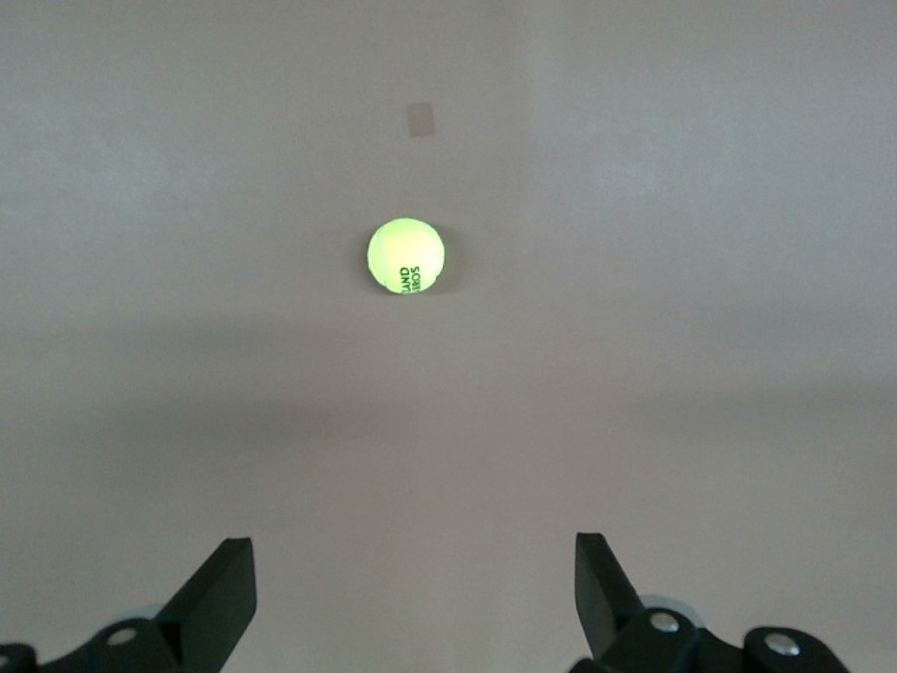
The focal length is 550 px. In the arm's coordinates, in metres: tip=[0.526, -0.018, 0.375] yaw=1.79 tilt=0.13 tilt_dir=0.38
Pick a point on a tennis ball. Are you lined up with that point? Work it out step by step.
Tennis ball: pixel (407, 253)
Spot straight below the gripper: (434, 324)
Gap right in the picture ≈ -0.021 m
Gap up in the picture ≈ 0.073 m
Picture right, in the arm's axes = (cos(yaw), sin(yaw)) = (cos(1.79), sin(1.79)) = (-0.217, 0.976)
Picture up, in the arm's axes = (-sin(yaw), cos(yaw)) = (-0.976, -0.217)
Move = gap right × picture right + gap up × picture up = -0.021 × (-0.217, 0.976) + 0.073 × (-0.976, -0.217) = (-0.067, -0.036) m
New position = tip + move = (0.526, -0.018) + (-0.067, -0.036) = (0.459, -0.054) m
Distance to move = √((-0.067)² + (-0.036)²) = 0.076 m
Lined up (within 0.02 m)? 0.076 ≥ 0.02, so no
